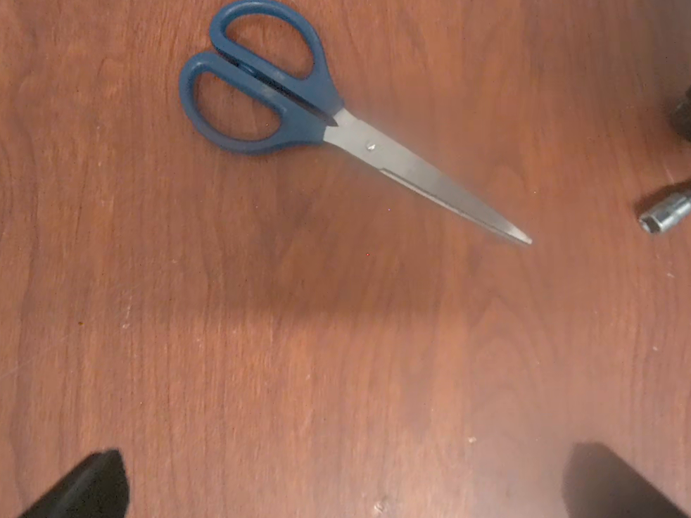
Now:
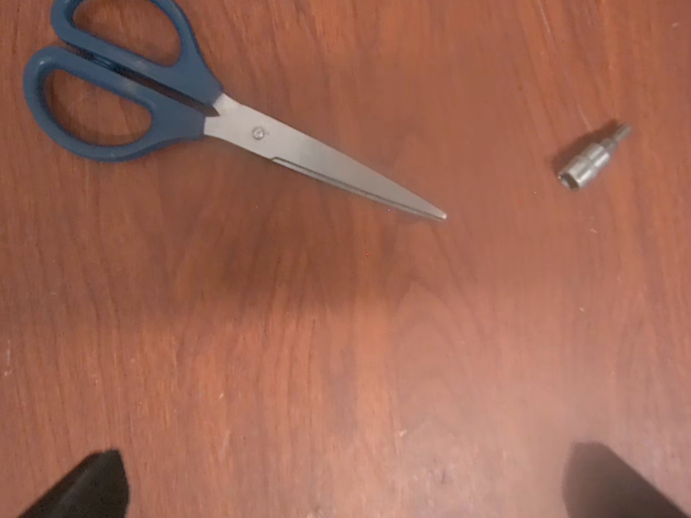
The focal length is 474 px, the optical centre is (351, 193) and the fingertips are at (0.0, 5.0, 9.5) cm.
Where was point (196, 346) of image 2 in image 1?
[291, 327]
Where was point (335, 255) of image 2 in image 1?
[425, 263]
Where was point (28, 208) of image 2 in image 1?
[163, 185]
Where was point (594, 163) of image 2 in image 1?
[676, 211]
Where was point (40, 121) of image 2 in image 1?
[186, 111]
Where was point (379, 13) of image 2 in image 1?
[485, 57]
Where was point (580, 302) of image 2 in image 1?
[653, 341]
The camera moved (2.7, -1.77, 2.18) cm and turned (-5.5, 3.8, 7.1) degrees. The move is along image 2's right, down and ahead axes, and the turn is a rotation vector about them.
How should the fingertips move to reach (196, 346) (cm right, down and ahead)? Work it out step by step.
Match in image 1: (291, 327)
Lens distortion: small
Corrected for the turn = (291, 327) rotated by (5.5, -3.8, -7.1) degrees = (275, 288)
Disparity in x = 275 − 196 = 79 px
Pixels from centre = 275 − 351 = -76 px
Depth = (focal length × move right − pixels from centre × move ahead) / disparity = (474 × 2.7 − (-76) × 2.18) / 79 = (1279.8 − (-165.68)) / 79 = 1445.48 / 79 = 18.3 cm
Right of the camera ≈ -6.0 cm
Down from the camera ≈ 5.5 cm
From the fingertips = (right, down, depth) − fingertips = (-6.0, 5.5, 18.3) − (0.0, 5.0, 9.5) = (-6.0, 0.5, 8.8) cm
Between the fingers? no
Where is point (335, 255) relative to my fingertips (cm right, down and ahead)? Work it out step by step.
Match in image 1: (425, 263)
Lens distortion: small
Corrected for the turn = (425, 263) rotated by (5.5, -3.8, -7.1) degrees = (398, 209)
Disparity in x = 398 − 335 = 63 px
Pixels from centre = 398 − 351 = 47 px
Depth = (focal length × move right − pixels from centre × move ahead) / disparity = (474 × 2.7 − 47 × 2.18) / 63 = (1279.8 − 102.46) / 63 = 1177.34 / 63 = 18.7 cm
Right of the camera = (x − centre x) × depth / focal length = (335 − 351) × 18.7 / 474 = -0.6 cm
Down from the camera = (y − centre y) × depth / focal length = (255 − 193) × 18.7 / 474 = 2.4 cm
From the fingertips = (right, down, depth) − fingertips = (-0.6, 2.4, 18.7) − (0.0, 5.0, 9.5) = (-0.6, -2.6, 9.2) cm
Between the fingers? no
